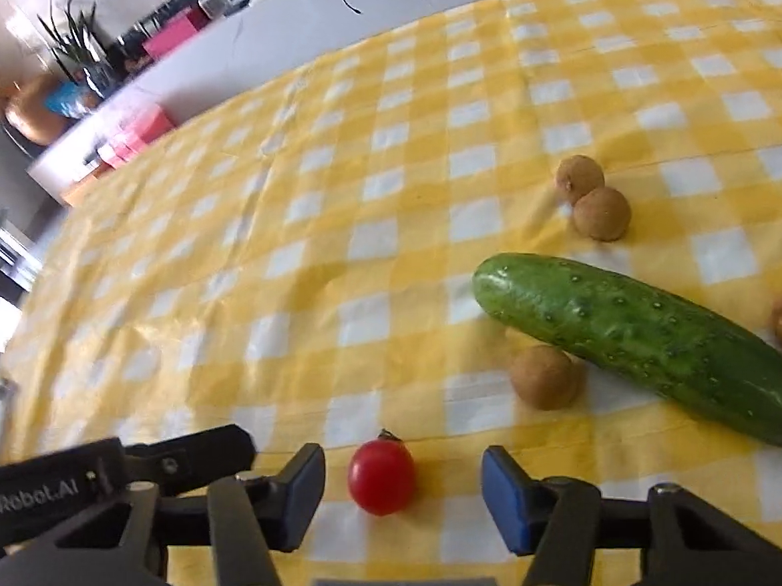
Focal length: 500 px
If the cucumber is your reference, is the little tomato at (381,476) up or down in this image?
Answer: down
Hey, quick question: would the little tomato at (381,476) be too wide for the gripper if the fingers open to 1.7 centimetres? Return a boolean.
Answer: True
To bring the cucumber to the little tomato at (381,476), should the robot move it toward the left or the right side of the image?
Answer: left
